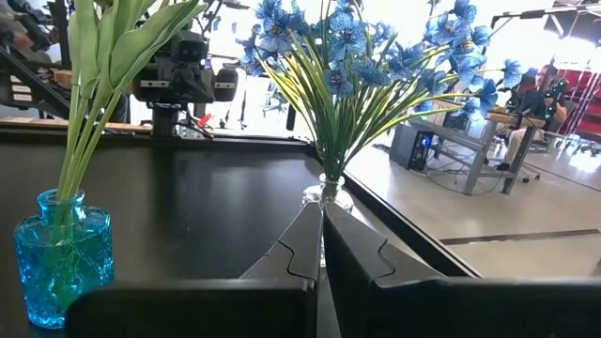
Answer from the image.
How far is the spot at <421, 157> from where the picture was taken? Approx. 11.3 ft
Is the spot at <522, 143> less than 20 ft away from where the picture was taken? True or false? True
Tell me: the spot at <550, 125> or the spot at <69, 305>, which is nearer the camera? The spot at <69, 305>
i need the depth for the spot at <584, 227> Approx. 8.6 ft
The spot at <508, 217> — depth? Approx. 8.6 ft
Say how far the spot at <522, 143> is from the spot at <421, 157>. Approx. 3.1 ft
